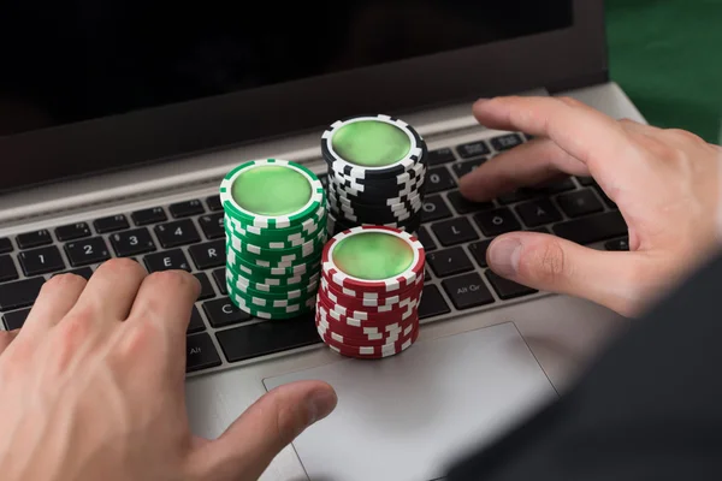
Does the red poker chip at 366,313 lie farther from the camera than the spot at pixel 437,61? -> No.
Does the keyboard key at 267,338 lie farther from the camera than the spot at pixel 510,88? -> No.
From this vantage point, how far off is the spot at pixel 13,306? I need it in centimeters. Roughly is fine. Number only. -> 60
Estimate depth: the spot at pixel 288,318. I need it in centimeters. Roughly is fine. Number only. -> 60
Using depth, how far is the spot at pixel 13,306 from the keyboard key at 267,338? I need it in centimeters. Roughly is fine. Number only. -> 10
